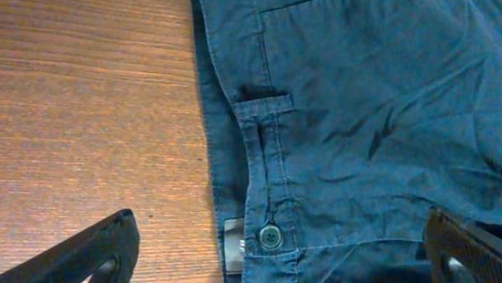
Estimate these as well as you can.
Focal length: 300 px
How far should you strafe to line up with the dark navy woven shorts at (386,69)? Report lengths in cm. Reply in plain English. The lateral offset of the dark navy woven shorts at (386,69) from the gripper fingertips is 8.6 centimeters right.
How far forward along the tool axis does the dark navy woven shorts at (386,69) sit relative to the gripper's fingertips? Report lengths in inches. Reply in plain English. The axial distance from the jaws to the dark navy woven shorts at (386,69) is 6.6 inches.
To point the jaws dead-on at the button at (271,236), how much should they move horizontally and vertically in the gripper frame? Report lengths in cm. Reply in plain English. To line the gripper up with the button at (271,236) in its own frame, it should move 0.8 centimeters left and 9.5 centimeters down.
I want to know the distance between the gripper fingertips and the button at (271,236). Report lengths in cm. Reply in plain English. From the fingertips, the distance to the button at (271,236) comes to 12.5 centimeters.
